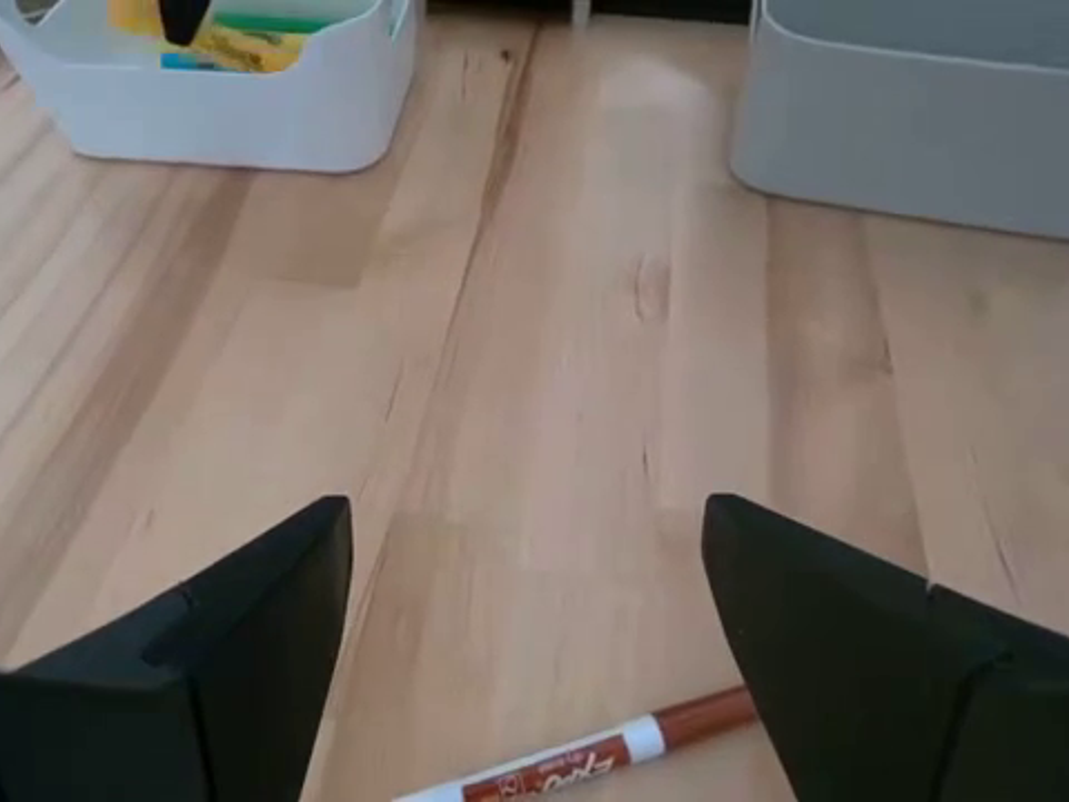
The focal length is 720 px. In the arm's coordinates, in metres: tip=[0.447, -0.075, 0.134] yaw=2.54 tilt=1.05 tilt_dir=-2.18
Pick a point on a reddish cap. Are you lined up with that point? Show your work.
Reddish cap: pixel (707, 716)
Where the gripper would land if it went straight down: (502, 763)
Offset right in the picture ≈ 0.061 m
Offset up in the picture ≈ 0.012 m
Picture right, in the arm's axes = (cos(yaw), sin(yaw)) = (cos(2.54), sin(2.54)) = (-0.824, 0.566)
Picture up, in the arm's axes = (-sin(yaw), cos(yaw)) = (-0.566, -0.824)
Move = offset right · picture right + offset up · picture up = 0.061 · (-0.824, 0.566) + 0.012 · (-0.566, -0.824) = (-0.057, 0.025) m
Target = tip + move = (0.447, -0.075) + (-0.057, 0.025) = (0.390, -0.050) m
Distance to move = √((-0.057)² + 0.025²) = 0.062 m
Lined up (within 0.02 m)? 0.062 ≥ 0.02, so no
